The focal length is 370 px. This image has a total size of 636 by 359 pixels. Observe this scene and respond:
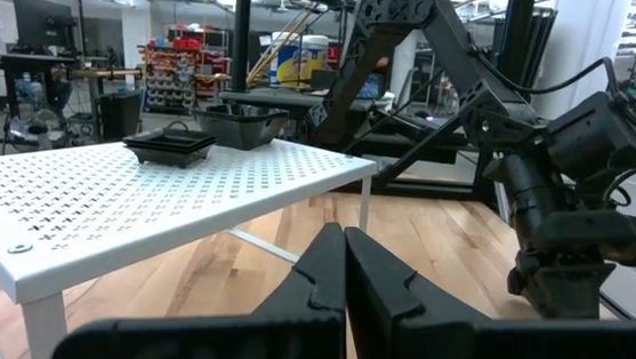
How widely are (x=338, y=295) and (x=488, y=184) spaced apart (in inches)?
33.75

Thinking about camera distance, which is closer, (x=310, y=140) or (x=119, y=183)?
(x=119, y=183)

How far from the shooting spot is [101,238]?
0.211 m

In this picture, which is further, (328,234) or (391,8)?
(391,8)

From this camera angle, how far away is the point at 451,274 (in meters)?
0.536

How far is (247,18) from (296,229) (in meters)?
0.794

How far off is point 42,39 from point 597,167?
159.38 inches

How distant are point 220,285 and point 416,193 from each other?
1.771 feet

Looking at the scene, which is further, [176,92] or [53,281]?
[176,92]

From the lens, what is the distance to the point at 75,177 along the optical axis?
0.985 ft

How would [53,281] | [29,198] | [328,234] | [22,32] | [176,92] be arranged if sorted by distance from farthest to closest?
[176,92]
[22,32]
[29,198]
[53,281]
[328,234]

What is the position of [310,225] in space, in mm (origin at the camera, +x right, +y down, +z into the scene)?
(-14, 79, 635)

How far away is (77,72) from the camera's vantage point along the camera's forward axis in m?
3.280

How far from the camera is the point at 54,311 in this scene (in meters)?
0.181

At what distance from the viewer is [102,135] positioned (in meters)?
3.393

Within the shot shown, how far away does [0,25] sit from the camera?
3475 millimetres

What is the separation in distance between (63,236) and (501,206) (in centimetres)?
77.2

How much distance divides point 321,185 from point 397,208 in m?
0.448

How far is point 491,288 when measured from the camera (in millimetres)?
510

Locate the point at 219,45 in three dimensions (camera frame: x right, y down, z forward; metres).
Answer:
(-1.080, -1.476, 4.040)

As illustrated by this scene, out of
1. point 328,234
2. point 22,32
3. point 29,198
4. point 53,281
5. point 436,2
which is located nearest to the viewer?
point 328,234

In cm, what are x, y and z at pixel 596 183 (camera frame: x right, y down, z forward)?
(25.0, 0.4, 33.2)

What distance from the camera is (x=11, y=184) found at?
0.900 feet
